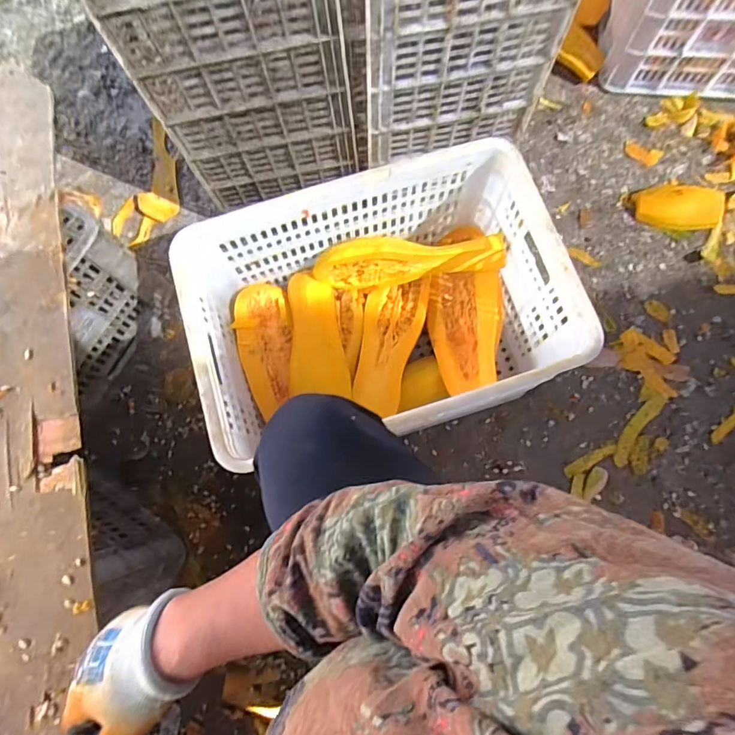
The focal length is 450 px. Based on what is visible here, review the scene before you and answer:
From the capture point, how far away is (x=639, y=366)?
2.801ft

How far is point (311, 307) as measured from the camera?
2.566 feet

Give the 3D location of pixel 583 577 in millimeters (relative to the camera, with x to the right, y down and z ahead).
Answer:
(91, 88, 189)

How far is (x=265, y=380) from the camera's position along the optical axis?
0.786 m

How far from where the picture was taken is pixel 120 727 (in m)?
0.339

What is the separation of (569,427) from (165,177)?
0.980 m

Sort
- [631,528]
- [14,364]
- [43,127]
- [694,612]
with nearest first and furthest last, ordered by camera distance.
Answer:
[694,612], [631,528], [14,364], [43,127]

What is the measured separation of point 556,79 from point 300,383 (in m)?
0.882

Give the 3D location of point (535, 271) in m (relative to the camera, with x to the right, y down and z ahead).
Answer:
(0.256, -0.147, 0.684)

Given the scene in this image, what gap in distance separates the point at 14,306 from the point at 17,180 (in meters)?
0.188

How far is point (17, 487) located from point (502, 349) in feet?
2.523

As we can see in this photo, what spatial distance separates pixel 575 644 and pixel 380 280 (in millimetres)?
702

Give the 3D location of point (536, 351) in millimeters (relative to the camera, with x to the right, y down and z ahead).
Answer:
(286, -28, 759)

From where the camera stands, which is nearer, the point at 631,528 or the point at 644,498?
the point at 631,528

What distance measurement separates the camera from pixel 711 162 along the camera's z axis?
94.4cm

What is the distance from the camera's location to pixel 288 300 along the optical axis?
0.823m

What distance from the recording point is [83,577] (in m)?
0.512

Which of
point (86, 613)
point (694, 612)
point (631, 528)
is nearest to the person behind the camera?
point (694, 612)

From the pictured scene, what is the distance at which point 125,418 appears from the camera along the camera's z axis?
86.8cm

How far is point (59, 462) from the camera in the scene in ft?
1.794

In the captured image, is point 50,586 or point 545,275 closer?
point 50,586

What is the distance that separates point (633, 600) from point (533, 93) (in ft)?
2.585

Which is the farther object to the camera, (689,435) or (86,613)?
(689,435)
